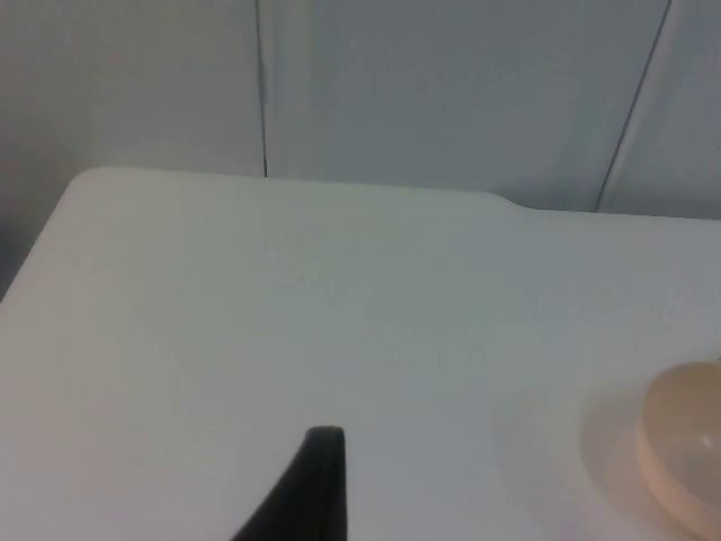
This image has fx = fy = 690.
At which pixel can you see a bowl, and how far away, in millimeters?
(686,452), 565 mm
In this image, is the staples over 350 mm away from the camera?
No staples in this image
